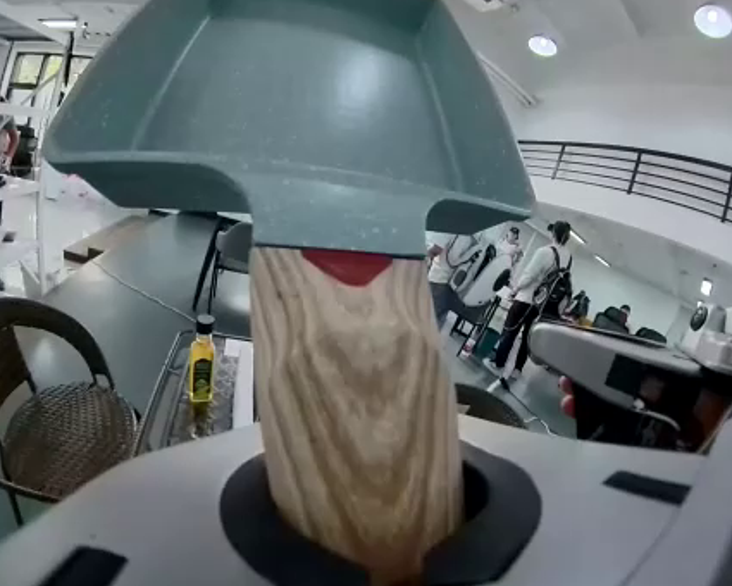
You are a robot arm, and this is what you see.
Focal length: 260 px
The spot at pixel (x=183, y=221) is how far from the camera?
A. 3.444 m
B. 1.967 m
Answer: A
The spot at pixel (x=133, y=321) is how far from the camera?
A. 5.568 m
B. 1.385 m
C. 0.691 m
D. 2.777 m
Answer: B
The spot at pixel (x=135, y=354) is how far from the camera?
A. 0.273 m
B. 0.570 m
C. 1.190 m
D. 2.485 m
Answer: C
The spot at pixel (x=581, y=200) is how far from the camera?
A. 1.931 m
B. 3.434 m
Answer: B
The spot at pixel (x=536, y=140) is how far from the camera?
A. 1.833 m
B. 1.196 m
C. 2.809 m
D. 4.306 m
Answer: D
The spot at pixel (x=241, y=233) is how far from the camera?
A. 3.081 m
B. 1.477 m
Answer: B
